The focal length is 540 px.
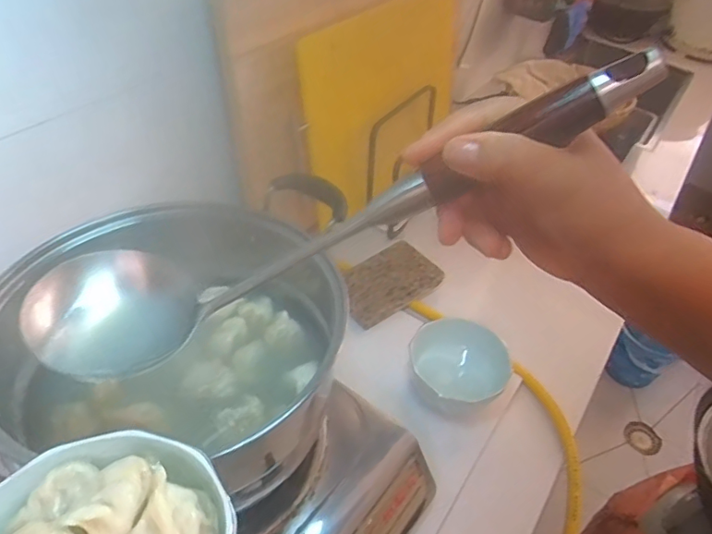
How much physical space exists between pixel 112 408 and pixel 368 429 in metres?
0.264

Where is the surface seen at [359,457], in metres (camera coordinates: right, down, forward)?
(0.005, 0.215, 0.608)

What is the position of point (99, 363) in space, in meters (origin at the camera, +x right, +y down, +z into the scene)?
(-0.148, 0.056, 0.324)

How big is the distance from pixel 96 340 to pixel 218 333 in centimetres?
24.7

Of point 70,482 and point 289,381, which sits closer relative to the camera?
point 70,482

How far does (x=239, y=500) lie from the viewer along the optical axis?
50.3cm

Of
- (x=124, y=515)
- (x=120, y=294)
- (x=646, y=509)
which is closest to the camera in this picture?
(x=124, y=515)

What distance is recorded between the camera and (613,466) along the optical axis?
1.607m

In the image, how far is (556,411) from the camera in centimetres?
77.0

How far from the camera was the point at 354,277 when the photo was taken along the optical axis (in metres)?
0.923

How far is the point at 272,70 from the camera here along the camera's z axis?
764mm

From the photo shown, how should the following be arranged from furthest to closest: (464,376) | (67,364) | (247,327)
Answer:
1. (464,376)
2. (247,327)
3. (67,364)

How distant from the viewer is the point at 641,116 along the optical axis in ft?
4.766

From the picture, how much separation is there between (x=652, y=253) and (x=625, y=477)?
1.624 meters

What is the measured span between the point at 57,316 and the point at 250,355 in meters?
0.250

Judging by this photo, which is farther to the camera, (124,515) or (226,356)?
(226,356)

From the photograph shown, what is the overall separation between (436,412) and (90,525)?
0.527 meters

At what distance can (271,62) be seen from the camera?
75.9 cm

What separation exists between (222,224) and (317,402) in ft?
0.682

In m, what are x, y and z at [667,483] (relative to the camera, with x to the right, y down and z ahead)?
(0.623, 0.435, 1.030)

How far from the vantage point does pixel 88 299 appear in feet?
1.113

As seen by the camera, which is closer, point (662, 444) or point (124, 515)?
point (124, 515)

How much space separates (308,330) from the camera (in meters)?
0.585
